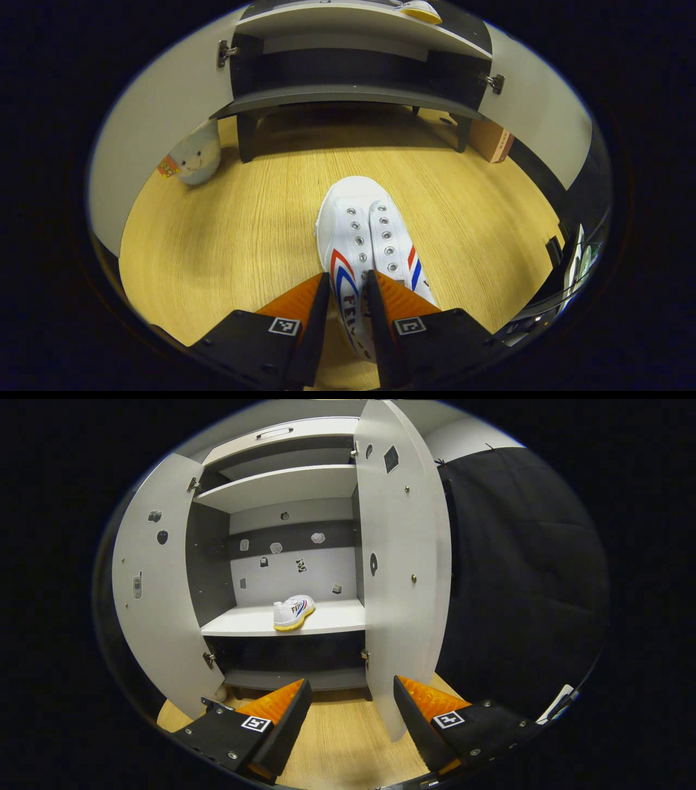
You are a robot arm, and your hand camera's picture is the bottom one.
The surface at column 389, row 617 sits 23.4 cm from the camera.
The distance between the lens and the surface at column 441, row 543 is 11.3 cm.
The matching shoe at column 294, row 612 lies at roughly 37.5 cm from the camera.
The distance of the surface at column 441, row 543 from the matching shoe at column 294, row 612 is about 33.8 cm.
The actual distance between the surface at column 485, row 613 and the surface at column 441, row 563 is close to 91.8 cm.
